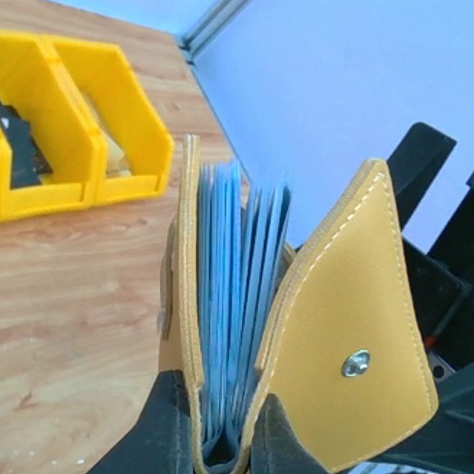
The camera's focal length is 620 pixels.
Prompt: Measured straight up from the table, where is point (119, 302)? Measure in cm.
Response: 0.0 cm

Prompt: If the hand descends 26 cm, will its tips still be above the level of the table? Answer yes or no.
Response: yes

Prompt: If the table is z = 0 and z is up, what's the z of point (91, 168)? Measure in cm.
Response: 6.0 cm

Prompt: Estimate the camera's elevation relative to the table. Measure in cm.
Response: 47.2 cm

